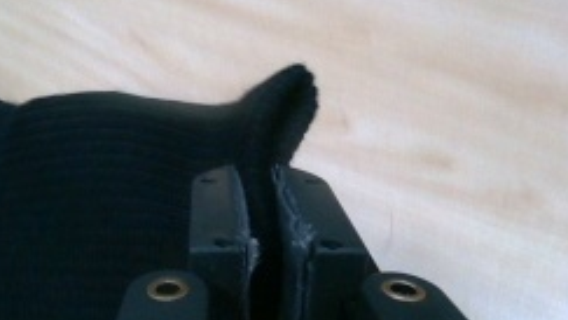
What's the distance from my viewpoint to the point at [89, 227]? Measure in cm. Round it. The point at [89, 227] sits 15 cm from the camera.
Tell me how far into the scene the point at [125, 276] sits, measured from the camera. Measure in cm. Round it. The camera sees the point at [125, 276] at a depth of 13 cm.
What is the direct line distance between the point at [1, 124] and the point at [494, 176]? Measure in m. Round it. The vector from the point at [1, 124] to the point at [494, 176] has a length of 0.21 m.
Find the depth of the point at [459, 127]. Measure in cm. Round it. The depth of the point at [459, 127] is 26 cm.
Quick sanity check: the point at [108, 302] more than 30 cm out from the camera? No.
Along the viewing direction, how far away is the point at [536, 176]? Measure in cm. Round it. The point at [536, 176] lies at roughly 24 cm from the camera.
